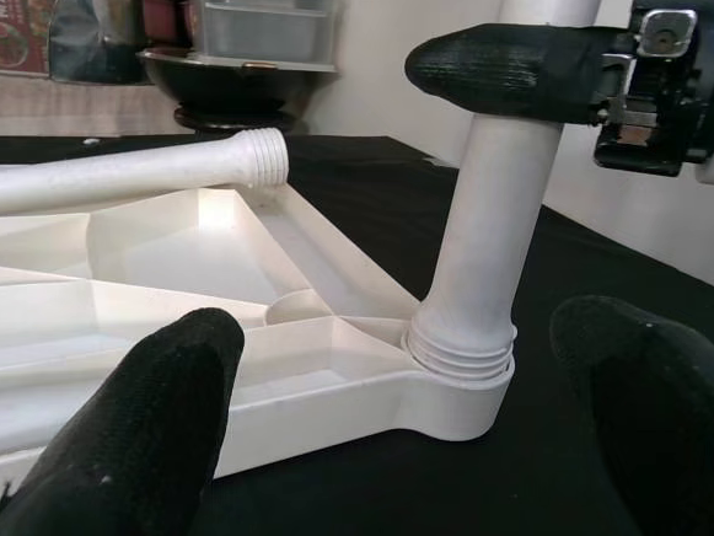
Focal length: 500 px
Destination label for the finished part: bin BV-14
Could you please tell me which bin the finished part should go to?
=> The finished part should go to bin BV-14.
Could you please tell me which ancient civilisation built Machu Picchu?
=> Machu Picchu was built by the Inca civilisation.
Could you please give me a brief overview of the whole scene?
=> A white plastic piece of furniture appears to be partly assembled on a black surface, with one tube standing in its corner and another lying across it. Black gripper fingers are visible around the edges, and one gripper is holding the standing tube. Behind them are a pale wall, a dark bowl-shaped pan and some containers.
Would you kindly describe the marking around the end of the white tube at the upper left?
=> The end of that tube has raised rings running around it, like ridges or threads.
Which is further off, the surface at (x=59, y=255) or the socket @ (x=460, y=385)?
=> the surface at (x=59, y=255)
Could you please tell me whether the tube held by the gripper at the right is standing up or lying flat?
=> It is standing up, with a slight lean.
